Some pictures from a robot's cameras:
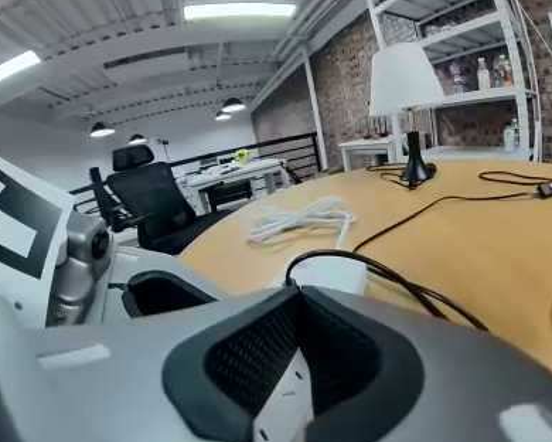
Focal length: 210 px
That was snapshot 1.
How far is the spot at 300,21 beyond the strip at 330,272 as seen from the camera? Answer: 5.6 feet
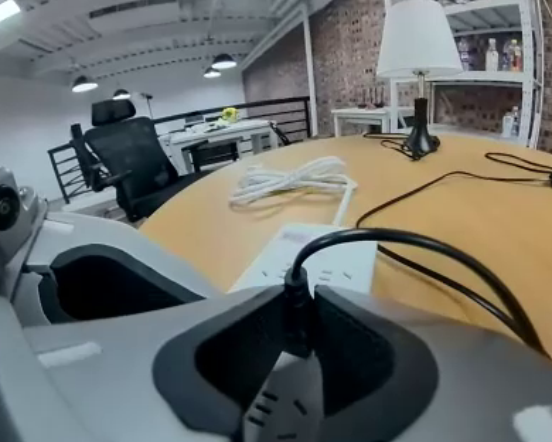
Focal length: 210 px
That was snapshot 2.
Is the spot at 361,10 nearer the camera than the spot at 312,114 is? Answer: yes
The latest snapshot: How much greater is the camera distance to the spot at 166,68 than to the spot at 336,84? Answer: 5.1 feet
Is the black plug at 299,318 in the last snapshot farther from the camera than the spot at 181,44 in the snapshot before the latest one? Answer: no
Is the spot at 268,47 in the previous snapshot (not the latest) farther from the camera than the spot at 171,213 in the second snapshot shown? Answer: yes
